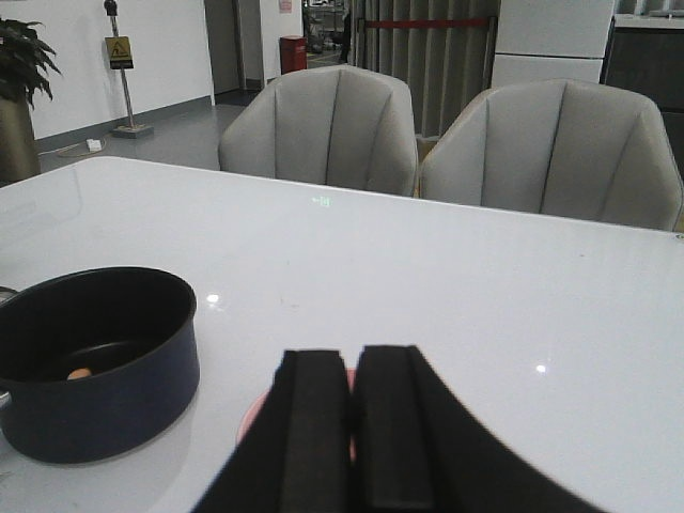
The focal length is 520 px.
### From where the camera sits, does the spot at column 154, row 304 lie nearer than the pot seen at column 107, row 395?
no

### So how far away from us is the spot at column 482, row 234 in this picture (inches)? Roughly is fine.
31 in

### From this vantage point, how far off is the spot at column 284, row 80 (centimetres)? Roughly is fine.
126 cm

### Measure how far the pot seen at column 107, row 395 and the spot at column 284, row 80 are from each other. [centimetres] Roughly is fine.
101 cm

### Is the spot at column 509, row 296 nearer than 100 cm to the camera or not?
yes

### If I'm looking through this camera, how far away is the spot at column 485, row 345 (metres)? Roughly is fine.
0.54 m

